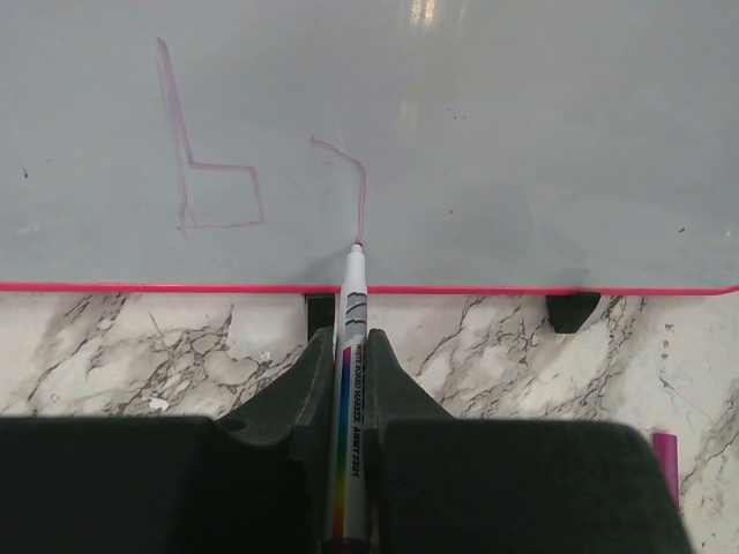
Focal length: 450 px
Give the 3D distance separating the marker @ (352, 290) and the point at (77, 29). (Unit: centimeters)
22.6 centimeters
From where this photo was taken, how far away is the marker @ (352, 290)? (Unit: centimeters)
16.2 centimeters
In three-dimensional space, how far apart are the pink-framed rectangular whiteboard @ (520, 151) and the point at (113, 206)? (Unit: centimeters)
23.6 centimeters
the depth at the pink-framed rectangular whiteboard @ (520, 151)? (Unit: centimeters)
28.4 centimeters
